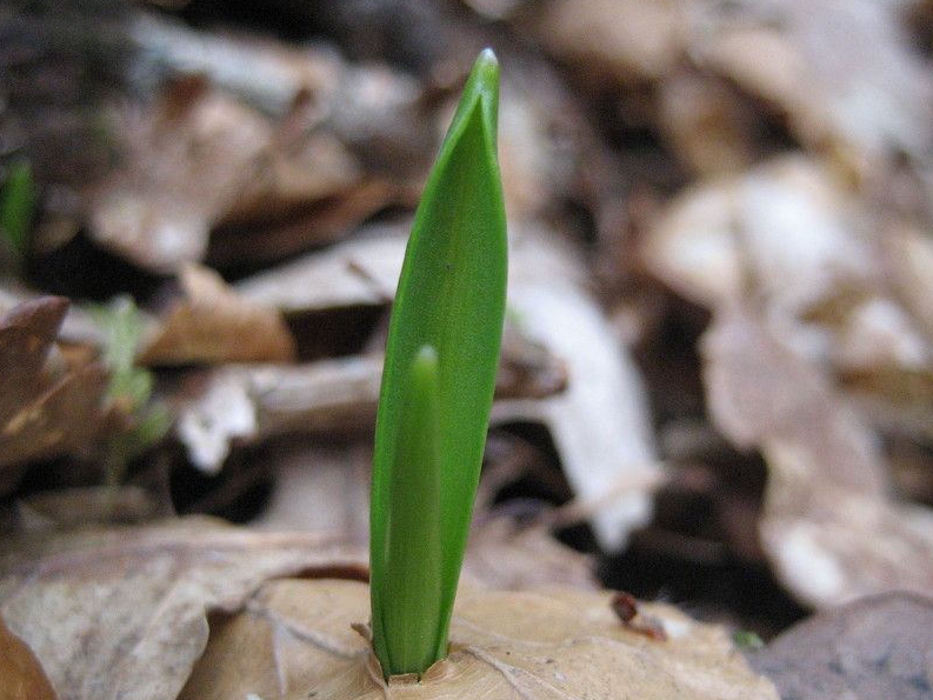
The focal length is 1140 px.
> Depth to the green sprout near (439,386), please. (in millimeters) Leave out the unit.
87
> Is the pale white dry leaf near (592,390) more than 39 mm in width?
Nope
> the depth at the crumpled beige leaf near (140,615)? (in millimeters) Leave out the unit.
100
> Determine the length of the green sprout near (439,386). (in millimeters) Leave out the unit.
47
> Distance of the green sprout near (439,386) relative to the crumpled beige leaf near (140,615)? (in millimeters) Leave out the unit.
36
